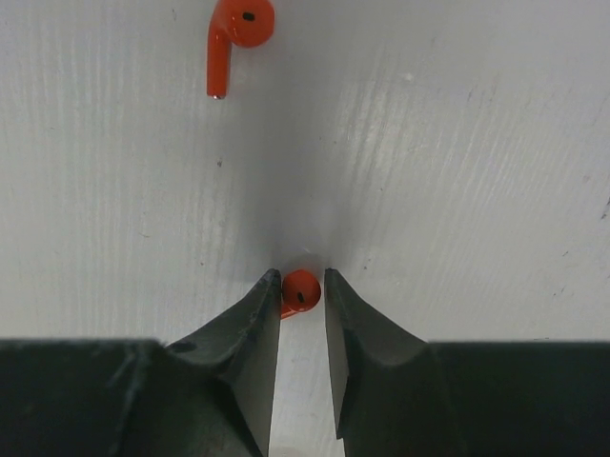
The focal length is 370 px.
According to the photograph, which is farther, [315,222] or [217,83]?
[315,222]

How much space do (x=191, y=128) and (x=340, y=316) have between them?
3.11 inches

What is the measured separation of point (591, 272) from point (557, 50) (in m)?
0.096

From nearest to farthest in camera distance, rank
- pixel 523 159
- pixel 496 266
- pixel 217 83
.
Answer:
pixel 217 83
pixel 523 159
pixel 496 266

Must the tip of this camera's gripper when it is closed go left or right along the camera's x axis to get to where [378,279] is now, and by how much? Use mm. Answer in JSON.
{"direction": "right", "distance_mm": 32}

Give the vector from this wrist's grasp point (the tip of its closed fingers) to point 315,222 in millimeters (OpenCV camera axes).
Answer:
(5, -21, -8)

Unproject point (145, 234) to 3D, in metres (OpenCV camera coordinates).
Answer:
(-0.061, 0.001, 0.140)

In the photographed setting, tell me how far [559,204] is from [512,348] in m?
0.136

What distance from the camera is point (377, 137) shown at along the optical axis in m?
0.128

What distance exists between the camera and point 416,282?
0.511 feet

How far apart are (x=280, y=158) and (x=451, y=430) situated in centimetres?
10.9

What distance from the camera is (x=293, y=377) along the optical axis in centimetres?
17.7

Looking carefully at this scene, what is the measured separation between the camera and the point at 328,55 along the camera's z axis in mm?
115

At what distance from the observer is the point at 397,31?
0.113 meters

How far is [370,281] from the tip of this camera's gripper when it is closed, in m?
0.029

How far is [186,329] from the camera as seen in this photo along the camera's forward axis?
16.1 cm

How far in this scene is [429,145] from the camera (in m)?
0.130

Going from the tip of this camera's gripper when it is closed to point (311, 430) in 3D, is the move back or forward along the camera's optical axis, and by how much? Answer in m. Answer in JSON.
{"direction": "forward", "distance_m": 0.047}

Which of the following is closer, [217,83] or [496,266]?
[217,83]

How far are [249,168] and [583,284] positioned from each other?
15.2cm

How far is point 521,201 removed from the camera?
0.463ft

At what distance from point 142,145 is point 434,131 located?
0.100 metres

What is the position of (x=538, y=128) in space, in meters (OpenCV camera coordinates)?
(0.082, -0.036, 0.129)

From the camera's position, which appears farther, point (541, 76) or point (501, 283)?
point (501, 283)

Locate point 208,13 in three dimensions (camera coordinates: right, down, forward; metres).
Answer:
(-0.029, -0.064, 0.109)

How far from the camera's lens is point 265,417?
0.096 meters

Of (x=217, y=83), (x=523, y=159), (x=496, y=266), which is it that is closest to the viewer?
(x=217, y=83)
